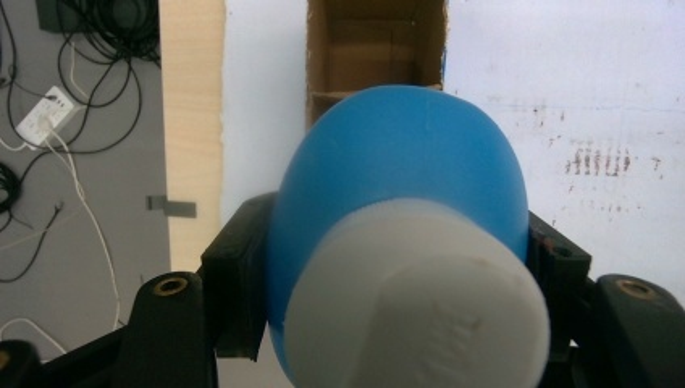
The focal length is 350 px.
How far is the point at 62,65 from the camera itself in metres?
1.084

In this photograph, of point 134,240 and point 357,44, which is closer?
point 357,44

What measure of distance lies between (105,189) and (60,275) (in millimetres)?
370

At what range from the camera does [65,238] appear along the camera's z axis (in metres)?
1.197

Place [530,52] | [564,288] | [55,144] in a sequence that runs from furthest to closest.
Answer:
[55,144] → [530,52] → [564,288]

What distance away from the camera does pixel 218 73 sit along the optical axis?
432mm

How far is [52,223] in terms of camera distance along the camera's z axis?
1.190 meters

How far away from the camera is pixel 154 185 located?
3.742 feet

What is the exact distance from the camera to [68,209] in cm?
117.7

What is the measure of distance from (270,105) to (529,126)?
0.307 m

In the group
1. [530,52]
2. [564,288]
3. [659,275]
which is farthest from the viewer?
[659,275]

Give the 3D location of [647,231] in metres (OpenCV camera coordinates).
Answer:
(0.367, 0.045, 0.420)

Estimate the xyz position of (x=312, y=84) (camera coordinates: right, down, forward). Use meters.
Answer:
(-0.023, -0.084, 0.268)

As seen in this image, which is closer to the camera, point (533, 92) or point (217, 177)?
point (533, 92)

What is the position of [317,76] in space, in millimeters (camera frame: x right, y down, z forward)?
(-22, -100, 297)

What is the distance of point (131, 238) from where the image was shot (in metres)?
1.179

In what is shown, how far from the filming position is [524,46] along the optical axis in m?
0.392

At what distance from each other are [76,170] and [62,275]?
0.387m

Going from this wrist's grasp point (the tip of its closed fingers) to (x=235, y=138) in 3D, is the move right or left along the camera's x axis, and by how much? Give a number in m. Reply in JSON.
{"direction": "left", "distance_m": 0.145}

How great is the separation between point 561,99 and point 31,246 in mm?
1586

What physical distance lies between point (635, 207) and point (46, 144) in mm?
1514

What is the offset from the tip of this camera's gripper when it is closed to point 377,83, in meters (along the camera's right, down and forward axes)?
(0.029, -0.134, 0.287)

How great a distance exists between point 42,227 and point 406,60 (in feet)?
4.547

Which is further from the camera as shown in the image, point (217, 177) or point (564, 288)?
point (217, 177)

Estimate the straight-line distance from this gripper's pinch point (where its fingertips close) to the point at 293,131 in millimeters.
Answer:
337

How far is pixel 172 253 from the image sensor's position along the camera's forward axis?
48.5 centimetres

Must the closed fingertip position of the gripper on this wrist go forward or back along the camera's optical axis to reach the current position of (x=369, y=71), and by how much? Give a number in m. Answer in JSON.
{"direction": "forward", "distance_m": 0.286}
